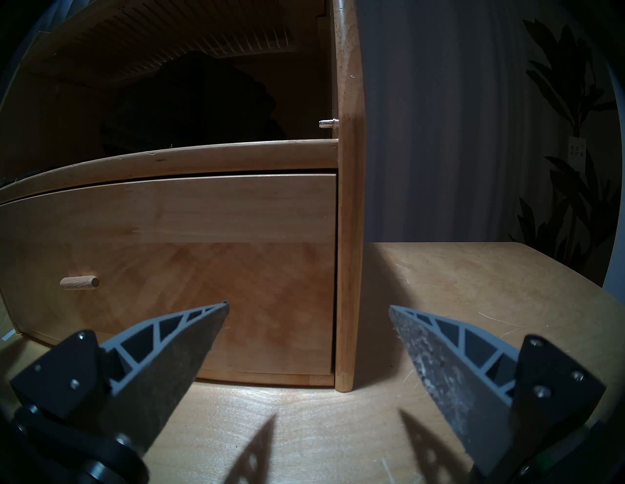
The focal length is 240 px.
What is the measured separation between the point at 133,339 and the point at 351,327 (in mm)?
117

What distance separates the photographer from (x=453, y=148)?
0.90m

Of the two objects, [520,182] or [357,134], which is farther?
[520,182]

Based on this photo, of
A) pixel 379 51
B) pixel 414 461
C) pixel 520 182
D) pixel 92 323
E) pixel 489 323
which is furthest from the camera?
pixel 520 182

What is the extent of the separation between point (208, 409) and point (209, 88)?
1.018 ft

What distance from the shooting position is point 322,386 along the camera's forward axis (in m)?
0.17

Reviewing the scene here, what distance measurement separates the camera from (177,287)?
14.6 cm

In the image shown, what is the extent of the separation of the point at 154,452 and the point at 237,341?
9.0 cm

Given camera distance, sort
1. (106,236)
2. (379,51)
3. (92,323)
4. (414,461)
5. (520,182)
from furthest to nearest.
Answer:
(520,182) → (379,51) → (92,323) → (106,236) → (414,461)

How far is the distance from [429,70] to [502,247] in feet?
2.54

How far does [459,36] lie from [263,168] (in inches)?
47.75

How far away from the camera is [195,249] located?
0.447ft

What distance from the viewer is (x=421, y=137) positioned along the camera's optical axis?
89.1 cm

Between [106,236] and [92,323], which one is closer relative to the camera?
[106,236]

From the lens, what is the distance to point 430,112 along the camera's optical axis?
0.86 meters

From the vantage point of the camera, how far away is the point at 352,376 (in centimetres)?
16.2

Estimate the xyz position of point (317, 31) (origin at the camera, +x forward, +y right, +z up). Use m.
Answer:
(0.240, 0.010, 0.239)

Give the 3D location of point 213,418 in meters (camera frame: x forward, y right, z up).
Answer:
(0.144, -0.066, -0.122)

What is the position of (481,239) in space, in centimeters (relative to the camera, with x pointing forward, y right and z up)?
(99.4, 77.8, 0.3)

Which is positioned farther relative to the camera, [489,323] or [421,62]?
[421,62]

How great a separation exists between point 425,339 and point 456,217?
1.07 meters

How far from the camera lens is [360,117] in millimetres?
112

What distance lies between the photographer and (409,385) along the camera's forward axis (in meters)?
0.17
